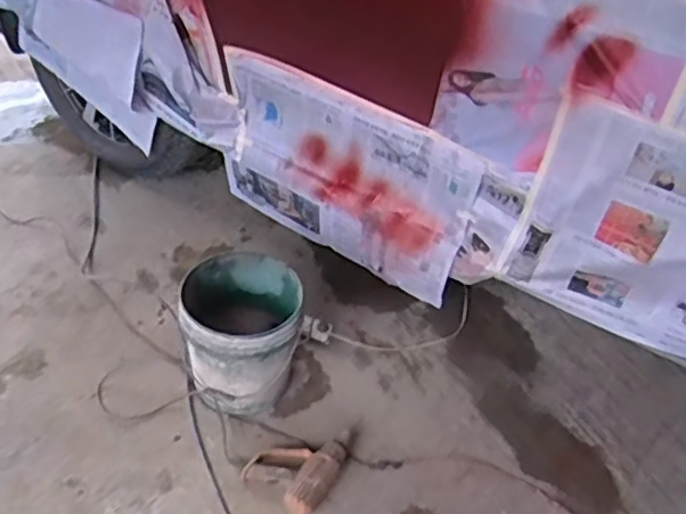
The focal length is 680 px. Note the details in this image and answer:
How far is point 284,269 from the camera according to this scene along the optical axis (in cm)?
175.8

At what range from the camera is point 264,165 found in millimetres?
2118

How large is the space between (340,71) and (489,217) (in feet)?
1.817

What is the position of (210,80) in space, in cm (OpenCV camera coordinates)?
(-39.7, -52.8, 204.4)

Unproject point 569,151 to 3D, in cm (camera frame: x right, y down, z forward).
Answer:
(51.9, -24.3, 157.0)

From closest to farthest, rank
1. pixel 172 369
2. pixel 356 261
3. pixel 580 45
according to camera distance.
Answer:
pixel 580 45 → pixel 172 369 → pixel 356 261

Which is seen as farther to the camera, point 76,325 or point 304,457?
point 76,325

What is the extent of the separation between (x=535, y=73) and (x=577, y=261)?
488 mm

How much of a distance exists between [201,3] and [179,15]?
7.4 cm

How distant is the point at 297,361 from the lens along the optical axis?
1945 millimetres

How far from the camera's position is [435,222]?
6.163 feet

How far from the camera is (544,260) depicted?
1.754 meters

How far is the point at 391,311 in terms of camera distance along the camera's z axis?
2189 millimetres

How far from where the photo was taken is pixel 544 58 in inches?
58.08

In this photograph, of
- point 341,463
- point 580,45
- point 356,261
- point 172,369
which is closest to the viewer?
point 580,45

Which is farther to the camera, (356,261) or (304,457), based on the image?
(356,261)

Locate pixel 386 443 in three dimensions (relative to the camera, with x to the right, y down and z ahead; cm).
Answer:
(11.8, 50.3, 181.9)

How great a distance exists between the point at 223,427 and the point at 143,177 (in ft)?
3.959

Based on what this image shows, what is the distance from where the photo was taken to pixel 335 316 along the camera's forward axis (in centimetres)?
207.4

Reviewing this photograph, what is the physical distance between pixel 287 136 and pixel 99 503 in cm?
111.1

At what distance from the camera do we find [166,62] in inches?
79.14

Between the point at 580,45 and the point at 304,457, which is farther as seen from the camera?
the point at 304,457

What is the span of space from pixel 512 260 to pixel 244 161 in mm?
898
